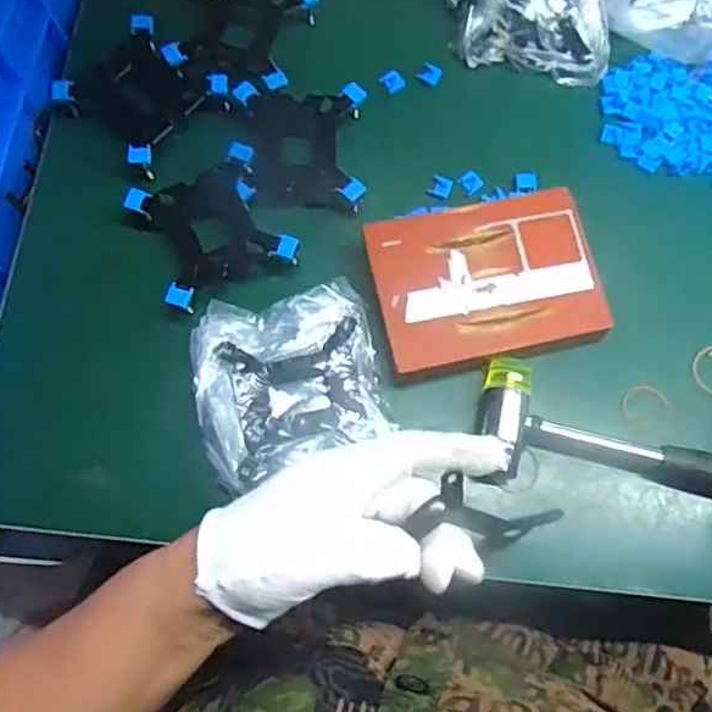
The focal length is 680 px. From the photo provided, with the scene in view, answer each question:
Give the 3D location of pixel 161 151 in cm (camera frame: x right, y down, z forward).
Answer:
(-12.7, -13.4, 46.7)

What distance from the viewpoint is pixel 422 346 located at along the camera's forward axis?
0.413 m

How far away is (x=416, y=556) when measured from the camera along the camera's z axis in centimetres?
32.0

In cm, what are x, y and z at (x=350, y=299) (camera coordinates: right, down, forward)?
(-0.3, -3.5, 43.1)

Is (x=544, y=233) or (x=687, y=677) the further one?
(x=687, y=677)

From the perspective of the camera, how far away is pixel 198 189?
1.483 feet

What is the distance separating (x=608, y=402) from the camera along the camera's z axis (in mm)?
427

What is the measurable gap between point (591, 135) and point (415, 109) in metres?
0.127

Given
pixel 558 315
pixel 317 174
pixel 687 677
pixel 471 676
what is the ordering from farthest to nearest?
pixel 687 677 > pixel 317 174 > pixel 558 315 > pixel 471 676

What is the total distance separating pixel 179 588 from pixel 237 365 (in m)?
0.146

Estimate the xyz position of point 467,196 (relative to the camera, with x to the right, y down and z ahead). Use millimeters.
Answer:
(77, -109, 471)

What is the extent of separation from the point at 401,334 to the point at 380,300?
2.5 cm

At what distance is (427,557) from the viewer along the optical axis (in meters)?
0.318

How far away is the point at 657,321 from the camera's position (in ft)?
1.452

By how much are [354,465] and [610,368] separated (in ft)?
0.644

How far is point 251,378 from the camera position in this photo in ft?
1.364

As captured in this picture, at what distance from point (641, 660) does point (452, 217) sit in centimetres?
38.9

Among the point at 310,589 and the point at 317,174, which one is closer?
the point at 310,589

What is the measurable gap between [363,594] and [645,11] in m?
0.485

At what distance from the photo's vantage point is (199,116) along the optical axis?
0.471 metres

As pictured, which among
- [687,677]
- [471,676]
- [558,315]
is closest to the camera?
[471,676]

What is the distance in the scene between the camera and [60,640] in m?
0.325

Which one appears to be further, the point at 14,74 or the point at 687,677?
the point at 687,677
